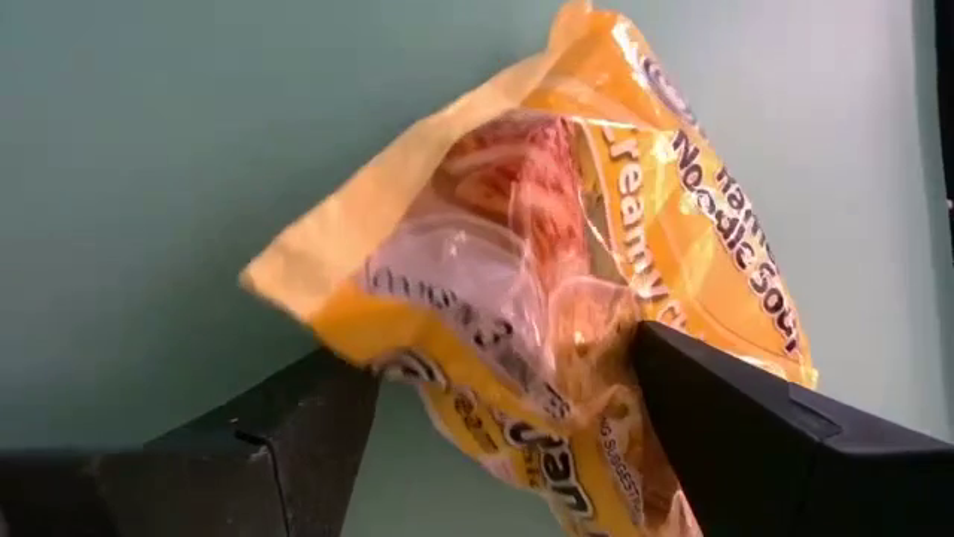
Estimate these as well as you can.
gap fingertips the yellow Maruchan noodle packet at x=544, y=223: 3.4 centimetres
